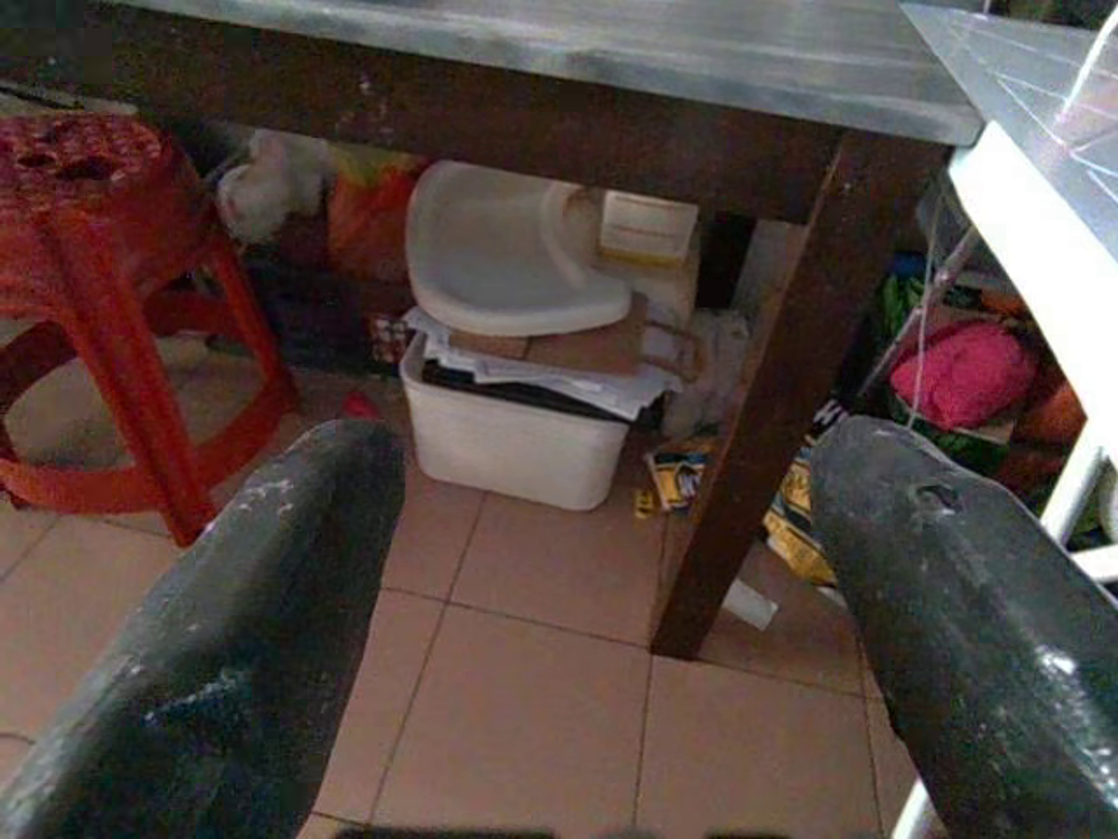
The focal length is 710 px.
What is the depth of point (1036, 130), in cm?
38.7
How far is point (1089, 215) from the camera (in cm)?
30.5
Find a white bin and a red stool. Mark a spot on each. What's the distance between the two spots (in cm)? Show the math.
White bin: at (530, 453), depth: about 94.7 cm
Red stool: at (107, 210), depth: about 69.3 cm
Offset in the image plane: about 47.6 cm
Depth offset = 94.7 - 69.3 = 25.4 cm
Distance = sqrt(offset in the image plane^2 + depth offset^2) = sqrt(47.6^2 + 25.4^2) = 54.0 cm
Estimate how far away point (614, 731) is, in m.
0.81
